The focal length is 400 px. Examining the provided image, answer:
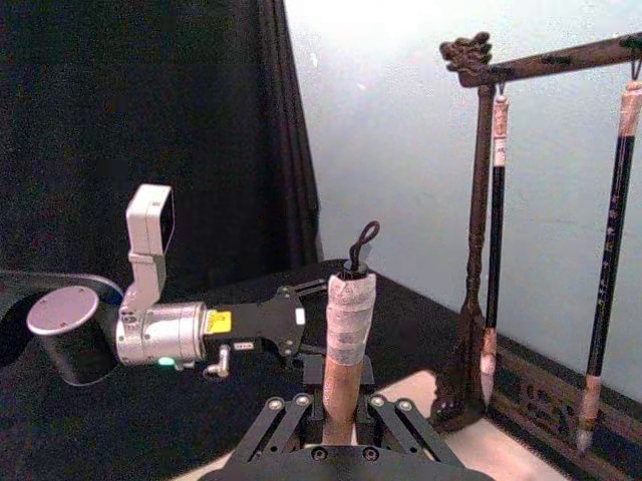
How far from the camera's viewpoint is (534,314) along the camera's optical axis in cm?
51.1

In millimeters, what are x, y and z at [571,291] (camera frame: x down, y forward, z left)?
(59, 458, -296)

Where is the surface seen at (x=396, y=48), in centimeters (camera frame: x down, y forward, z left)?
(-30.9, 63.0, -12.5)

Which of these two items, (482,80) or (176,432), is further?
(176,432)

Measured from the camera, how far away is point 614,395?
430mm

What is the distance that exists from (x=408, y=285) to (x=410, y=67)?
1.245 feet

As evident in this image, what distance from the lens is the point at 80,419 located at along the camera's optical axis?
1.529 ft

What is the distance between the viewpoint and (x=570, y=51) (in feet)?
0.786

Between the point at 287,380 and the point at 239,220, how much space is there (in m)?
0.545

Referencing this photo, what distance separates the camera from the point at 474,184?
326 millimetres

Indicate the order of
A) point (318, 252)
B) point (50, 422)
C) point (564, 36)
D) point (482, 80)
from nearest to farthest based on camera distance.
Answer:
point (482, 80)
point (564, 36)
point (50, 422)
point (318, 252)

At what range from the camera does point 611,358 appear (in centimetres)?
43.3

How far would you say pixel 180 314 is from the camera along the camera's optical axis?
0.371m

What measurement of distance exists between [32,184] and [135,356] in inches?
24.56

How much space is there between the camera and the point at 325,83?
0.846 m

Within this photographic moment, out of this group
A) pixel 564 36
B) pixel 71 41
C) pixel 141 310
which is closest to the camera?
pixel 141 310

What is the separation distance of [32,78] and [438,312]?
34.10 inches

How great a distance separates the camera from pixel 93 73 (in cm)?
79.2

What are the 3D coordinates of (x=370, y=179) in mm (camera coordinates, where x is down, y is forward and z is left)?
(-120, 779, -103)

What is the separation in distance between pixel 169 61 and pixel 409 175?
22.81 inches

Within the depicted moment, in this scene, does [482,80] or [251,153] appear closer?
[482,80]

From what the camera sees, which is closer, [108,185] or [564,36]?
[564,36]

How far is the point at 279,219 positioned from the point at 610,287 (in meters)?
0.828
